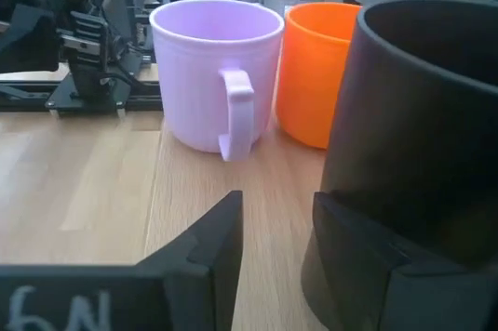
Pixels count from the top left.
From the wrist cam's point of view, where is the lilac mug seen at <215, 33> relative to the gripper's aim, horizontally and vertically?
A: left 4 centimeters, then down 7 centimeters
B: left 4 centimeters, then up 7 centimeters
C: right 4 centimeters, then down 7 centimeters
D: right 4 centimeters, then up 7 centimeters
B
The orange mug seen at <318, 22>, left of the hand or right of it?
A: left
B: right
B
To have my jaws aim straight at the orange mug seen at <318, 22>, which way in my camera view: up or down?
A: up
B: down
A
How far away from the viewer does the lilac mug seen at <215, 33> sit?
A: 23 centimeters
B: 46 centimeters
C: 90 centimeters
D: 177 centimeters
A
how far in front of the tool tip is the orange mug seen at <318, 22>, along the approach
A: 74 centimeters
B: 16 centimeters
C: 34 centimeters
B
